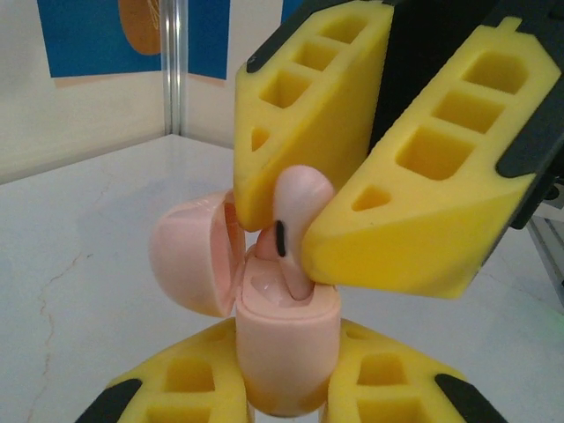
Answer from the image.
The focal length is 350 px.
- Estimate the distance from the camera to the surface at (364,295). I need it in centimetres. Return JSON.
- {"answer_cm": 35.5}
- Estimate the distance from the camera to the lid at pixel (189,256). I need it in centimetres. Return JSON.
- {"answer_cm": 6.0}
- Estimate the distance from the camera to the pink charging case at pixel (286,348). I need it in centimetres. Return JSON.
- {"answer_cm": 5.8}
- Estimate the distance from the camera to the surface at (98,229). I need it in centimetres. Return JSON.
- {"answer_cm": 40.3}
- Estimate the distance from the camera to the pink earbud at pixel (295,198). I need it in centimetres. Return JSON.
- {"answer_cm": 6.4}
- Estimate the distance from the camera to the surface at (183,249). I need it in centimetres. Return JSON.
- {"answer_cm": 6.0}
